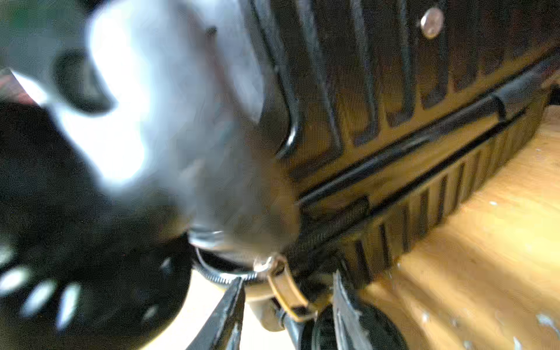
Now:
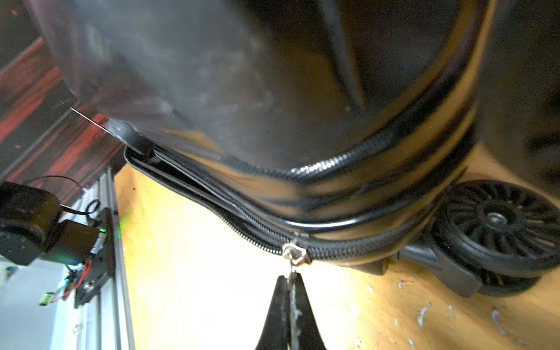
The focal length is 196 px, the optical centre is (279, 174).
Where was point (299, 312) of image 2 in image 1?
moved
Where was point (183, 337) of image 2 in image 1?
[181, 327]
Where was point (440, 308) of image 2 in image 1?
out of view
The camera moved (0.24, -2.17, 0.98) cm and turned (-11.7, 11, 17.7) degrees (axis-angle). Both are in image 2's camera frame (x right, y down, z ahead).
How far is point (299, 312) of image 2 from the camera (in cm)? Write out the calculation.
Same point in image 1: it moved, so can't triangulate
Depth ~ 7.2 cm
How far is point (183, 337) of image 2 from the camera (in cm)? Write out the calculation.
Same point in image 1: (181, 327)
Lens distortion: small, but non-square pixels can throw off triangulation
Depth ~ 20.4 cm
